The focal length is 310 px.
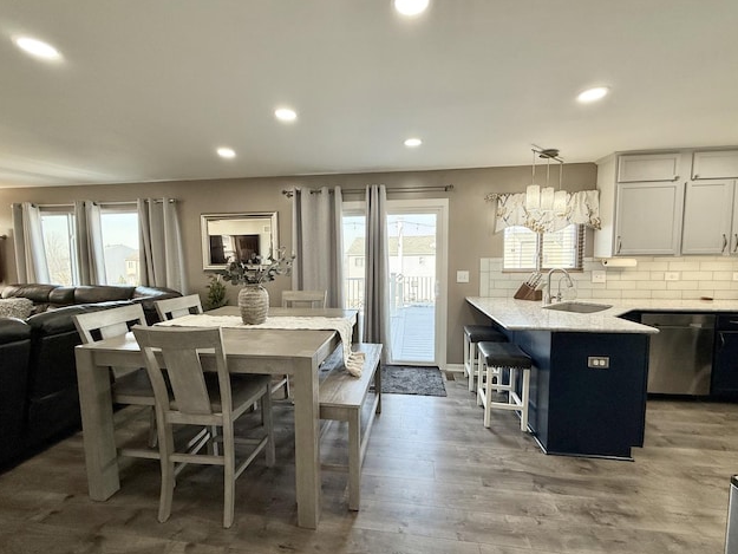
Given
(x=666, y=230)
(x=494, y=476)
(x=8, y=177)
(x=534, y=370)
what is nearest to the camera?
(x=494, y=476)

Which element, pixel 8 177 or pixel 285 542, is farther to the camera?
pixel 8 177

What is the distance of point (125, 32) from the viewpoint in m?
1.43

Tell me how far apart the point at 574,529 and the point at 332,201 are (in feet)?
11.4

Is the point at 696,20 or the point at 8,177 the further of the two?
the point at 8,177

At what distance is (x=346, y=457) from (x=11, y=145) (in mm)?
4056

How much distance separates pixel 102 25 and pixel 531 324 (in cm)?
280

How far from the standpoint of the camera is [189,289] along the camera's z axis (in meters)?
4.21

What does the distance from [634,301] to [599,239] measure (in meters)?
0.74

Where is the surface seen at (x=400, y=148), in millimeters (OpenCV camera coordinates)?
(304, -1218, 2940)

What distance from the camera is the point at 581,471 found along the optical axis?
1953 mm

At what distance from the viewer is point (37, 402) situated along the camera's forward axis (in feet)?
6.67

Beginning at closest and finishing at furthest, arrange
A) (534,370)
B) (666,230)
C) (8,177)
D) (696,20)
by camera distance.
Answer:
(696,20) → (534,370) → (666,230) → (8,177)

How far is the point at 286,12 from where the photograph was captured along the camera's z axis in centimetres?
131

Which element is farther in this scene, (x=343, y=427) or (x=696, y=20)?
(x=343, y=427)

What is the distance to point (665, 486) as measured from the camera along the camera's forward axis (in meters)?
1.82

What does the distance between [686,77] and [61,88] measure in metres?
3.68

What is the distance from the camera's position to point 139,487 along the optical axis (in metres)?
1.84

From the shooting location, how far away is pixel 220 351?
147 centimetres

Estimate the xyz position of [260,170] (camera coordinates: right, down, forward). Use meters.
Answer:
(-1.28, -1.26, 3.68)

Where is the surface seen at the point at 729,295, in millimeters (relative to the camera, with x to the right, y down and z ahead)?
(3752, 197, 3208)

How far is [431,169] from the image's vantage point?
3.63 meters

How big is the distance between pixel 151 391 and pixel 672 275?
4798 mm
